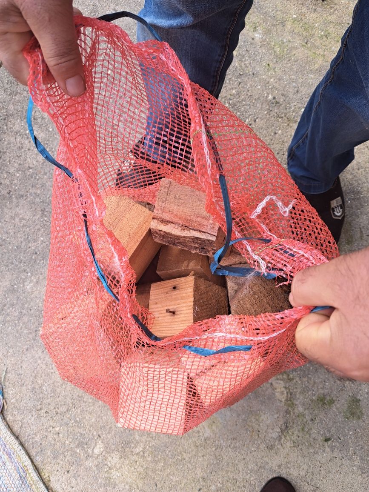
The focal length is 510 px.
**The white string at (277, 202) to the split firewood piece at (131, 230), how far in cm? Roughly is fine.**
20

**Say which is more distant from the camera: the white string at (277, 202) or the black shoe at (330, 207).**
black shoe

